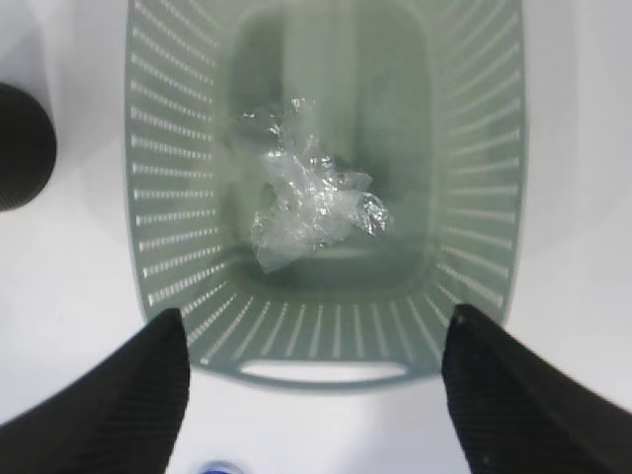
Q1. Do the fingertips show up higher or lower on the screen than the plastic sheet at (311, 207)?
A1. Lower

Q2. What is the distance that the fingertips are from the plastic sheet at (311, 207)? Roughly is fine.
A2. Approx. 16 cm

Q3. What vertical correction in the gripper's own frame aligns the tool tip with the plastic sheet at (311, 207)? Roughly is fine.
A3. 4 cm down

